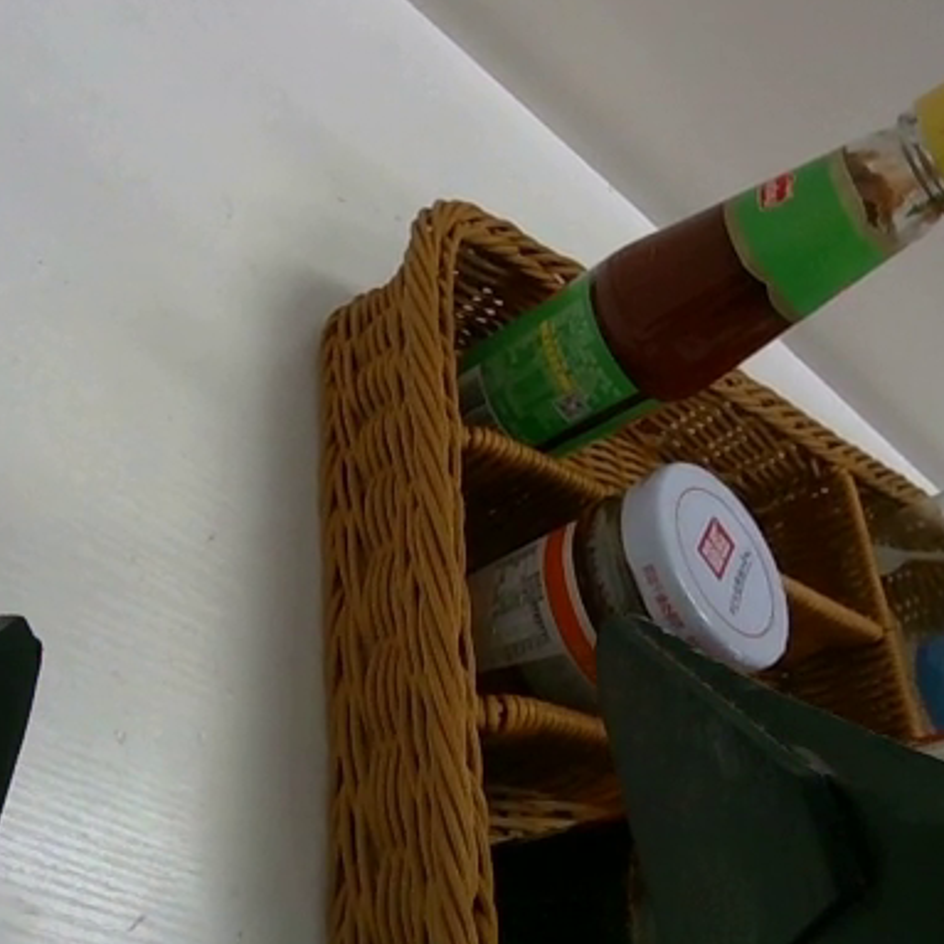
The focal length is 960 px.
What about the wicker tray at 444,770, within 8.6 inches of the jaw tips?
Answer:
yep
